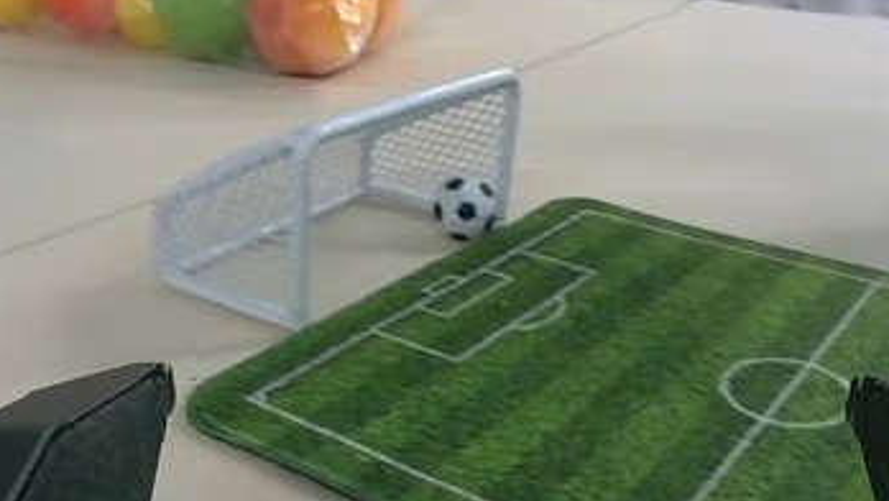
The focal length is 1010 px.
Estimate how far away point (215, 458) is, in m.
0.219
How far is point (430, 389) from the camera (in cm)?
24.2
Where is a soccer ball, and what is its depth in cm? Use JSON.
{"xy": [468, 200], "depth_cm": 33.1}
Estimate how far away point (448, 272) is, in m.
0.306
